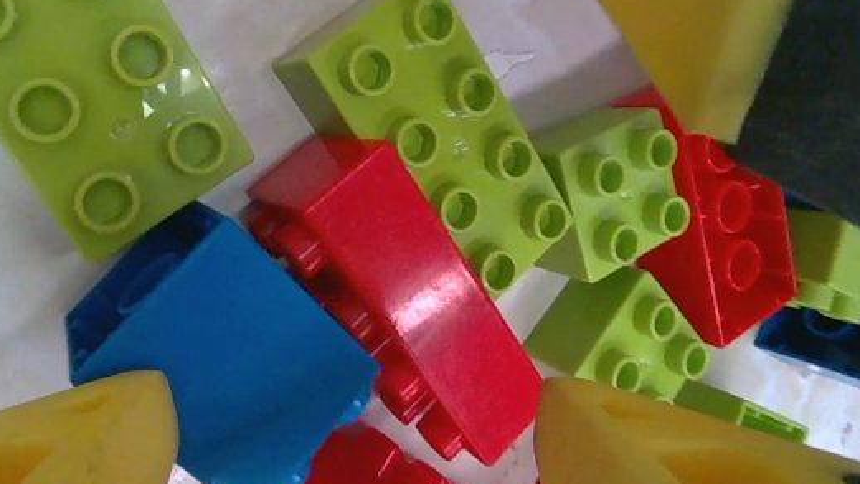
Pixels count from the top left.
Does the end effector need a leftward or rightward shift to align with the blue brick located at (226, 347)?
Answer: left
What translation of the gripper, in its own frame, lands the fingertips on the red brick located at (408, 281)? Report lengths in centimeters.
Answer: right: 0.9, then up: 0.6, then forward: 2.2
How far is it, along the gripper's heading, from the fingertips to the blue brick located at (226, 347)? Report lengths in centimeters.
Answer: 0.7
